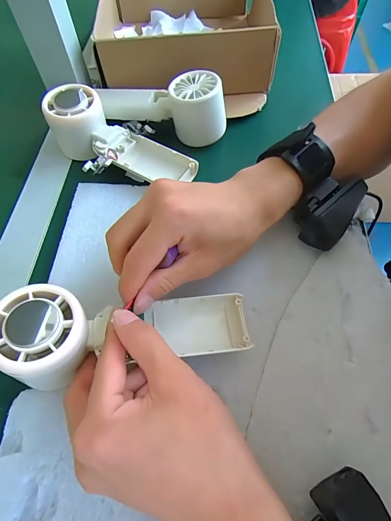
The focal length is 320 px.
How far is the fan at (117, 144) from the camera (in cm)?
32.8
